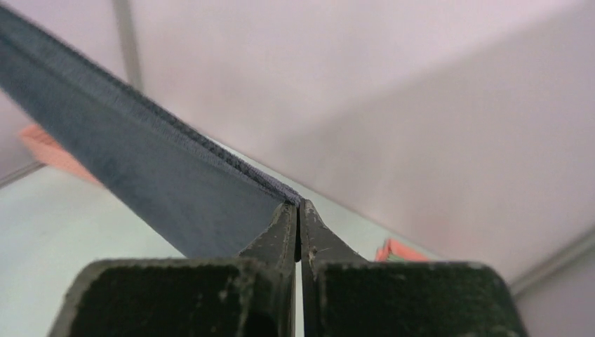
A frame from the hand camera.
camera-to-spot at pixel (x=573, y=128) distance - 50.7 centimetres
camera range to the spot at pixel (x=300, y=188) - 86.1 centimetres
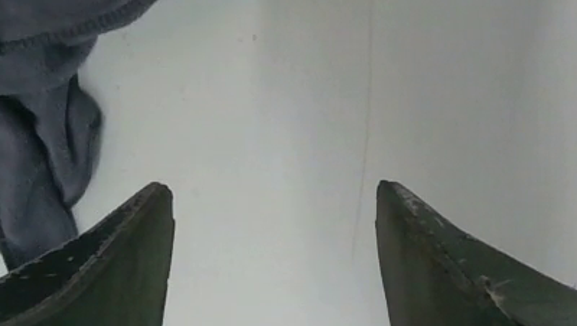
camera-to-spot at pixel (x=263, y=147) distance - 28.7 centimetres
camera range to the spot at pixel (x=530, y=77) - 22.5 centimetres
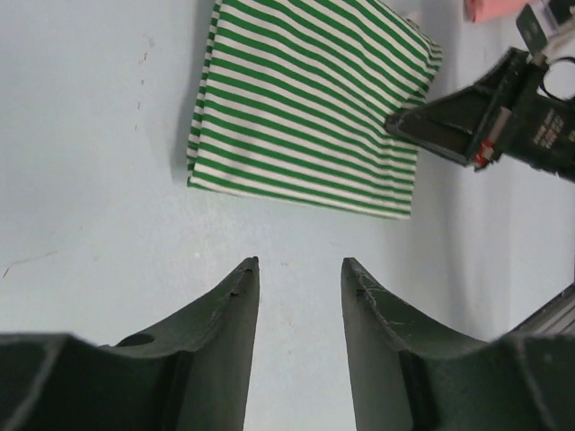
camera-to-spot at pixel (x=154, y=148) distance - 26.5 centimetres
camera range to the spot at pixel (x=413, y=72) - 35.1 centimetres
